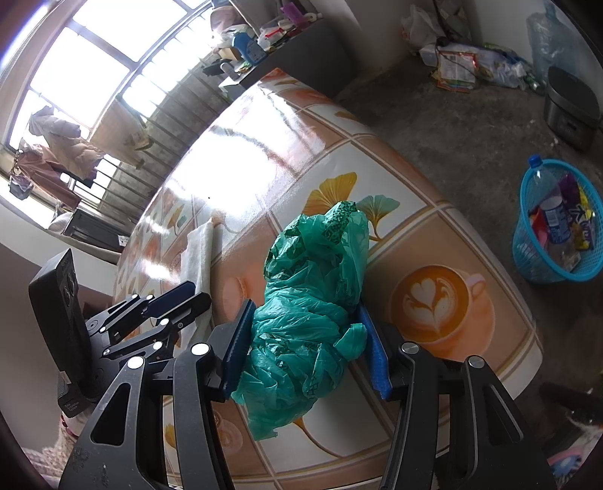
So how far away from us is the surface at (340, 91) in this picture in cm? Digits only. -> 101.4
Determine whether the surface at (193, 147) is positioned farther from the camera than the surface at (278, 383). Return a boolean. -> true
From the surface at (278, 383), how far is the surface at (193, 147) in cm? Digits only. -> 50.0
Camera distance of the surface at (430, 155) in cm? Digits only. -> 63.7
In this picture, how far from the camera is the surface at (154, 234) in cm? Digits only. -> 36.5
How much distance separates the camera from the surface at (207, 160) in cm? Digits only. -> 33.8
